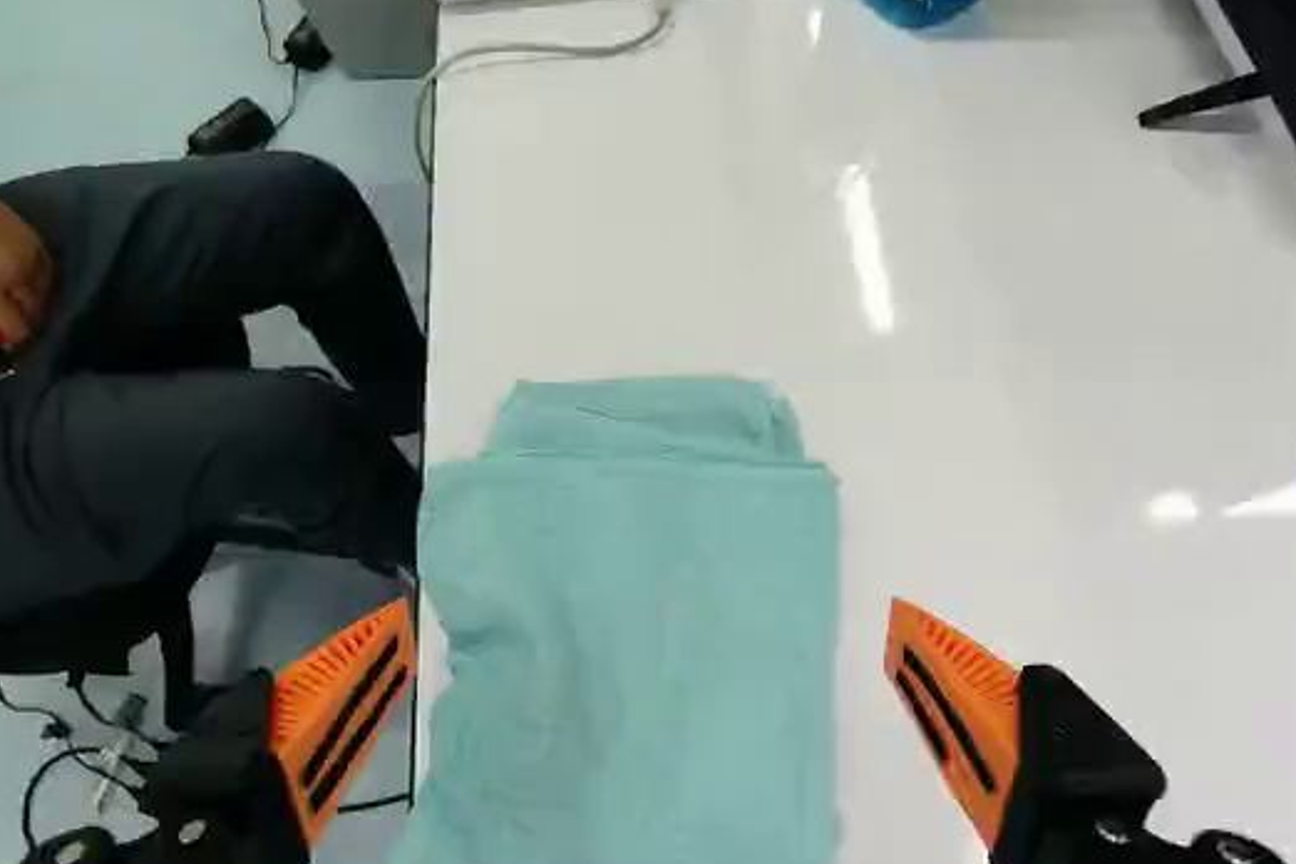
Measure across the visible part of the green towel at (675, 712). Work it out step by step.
True size ≈ 17.1 cm
Endpoints: (439, 693), (835, 726)
Size in pixels = sqrt((835 - 439)^2 + (726 - 693)^2) = 397 px
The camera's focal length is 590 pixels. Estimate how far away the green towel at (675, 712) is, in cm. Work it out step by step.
Distance from the camera = focal length * true size / size in pixels = 590 * 17.1 / 397 = 25.4 cm
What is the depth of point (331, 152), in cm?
137.2
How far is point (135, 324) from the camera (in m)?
0.587
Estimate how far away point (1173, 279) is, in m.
0.331
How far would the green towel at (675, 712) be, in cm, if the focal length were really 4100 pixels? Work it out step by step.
Distance from the camera = focal length * true size / size in pixels = 4100 * 17.1 / 397 = 176.6 cm
